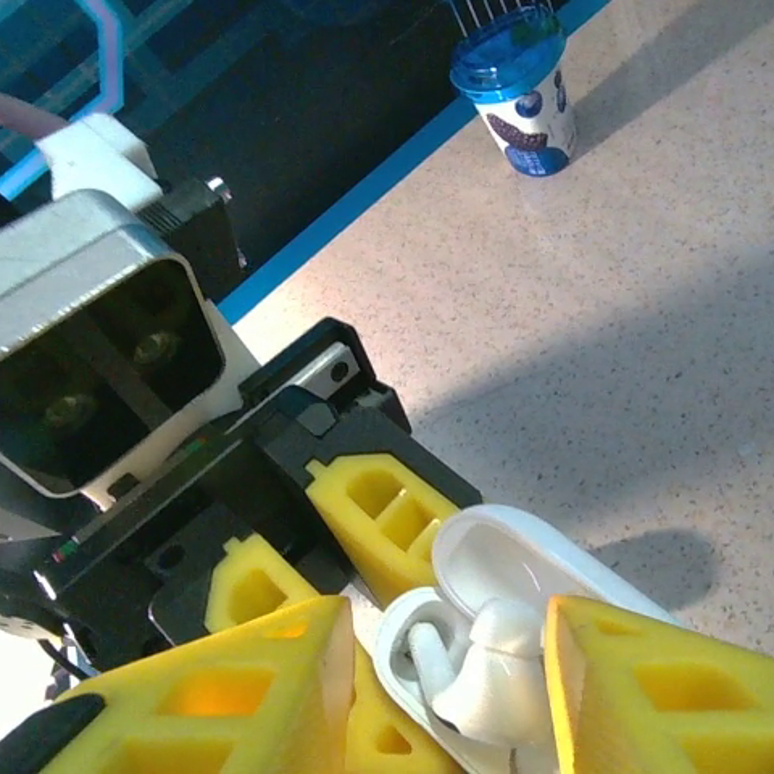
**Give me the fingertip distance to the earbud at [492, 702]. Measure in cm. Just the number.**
1.6

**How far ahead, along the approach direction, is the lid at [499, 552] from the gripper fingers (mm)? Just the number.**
18

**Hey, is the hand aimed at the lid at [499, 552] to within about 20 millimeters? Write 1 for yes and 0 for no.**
1

